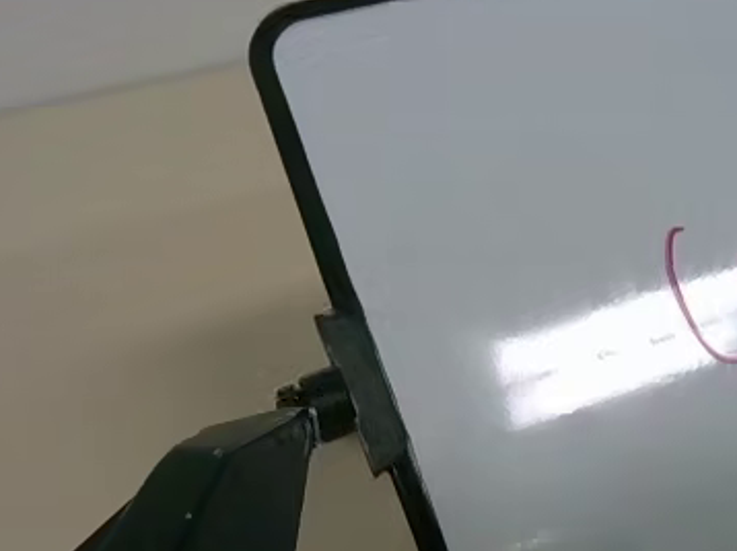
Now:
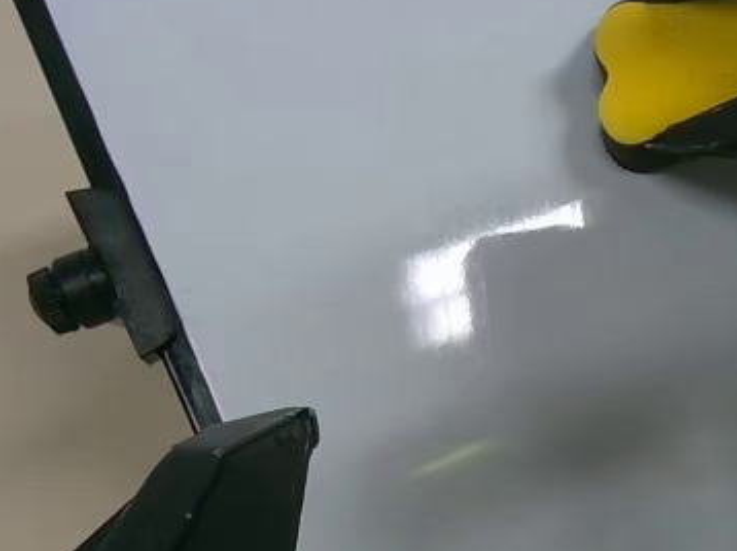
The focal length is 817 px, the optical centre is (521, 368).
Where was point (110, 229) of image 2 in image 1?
[351, 352]
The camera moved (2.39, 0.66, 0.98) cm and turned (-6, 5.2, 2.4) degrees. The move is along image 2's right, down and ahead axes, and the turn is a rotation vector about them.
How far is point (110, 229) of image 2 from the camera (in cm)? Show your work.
Match in image 1: (351, 352)
Lens distortion: small
Without the rotation = (351, 352) rotated by (6, -5.2, -2.4) degrees = (268, 273)
Shift in x = 268 - 110 = 158 px
Pixels from centre = 268 - 521 = -253 px
Depth = (focal length * move right - pixels from centre * move ahead) / shift = (817 * 2.39 - (-253) * 0.98) / 158 = (1952.63 - (-247.94)) / 158 = 2200.57 / 158 = 13.9 cm
